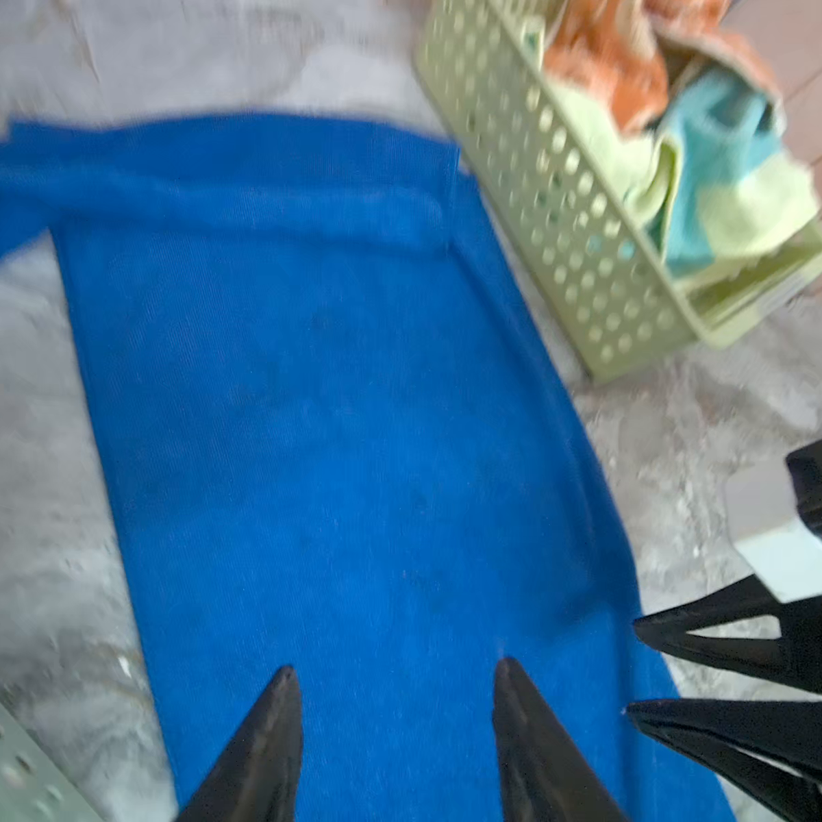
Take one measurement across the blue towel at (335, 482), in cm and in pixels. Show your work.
Physical span ≈ 26.8 cm
Endpoints: (127, 575), (560, 383)
Span in pixels = √((560 − 127)² + (575 − 383)²) = 474 px
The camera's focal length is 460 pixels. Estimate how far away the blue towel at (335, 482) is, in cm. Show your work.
Distance = focal length × physical span ÷ span in pixels = 460 × 26.8 ÷ 474 = 26.0 cm
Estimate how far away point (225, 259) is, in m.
0.252
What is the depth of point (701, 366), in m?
0.385
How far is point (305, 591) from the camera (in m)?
0.220
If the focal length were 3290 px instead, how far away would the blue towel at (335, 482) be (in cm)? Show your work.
Distance = focal length × physical span ÷ span in pixels = 3290 × 26.8 ÷ 474 = 186.0 cm
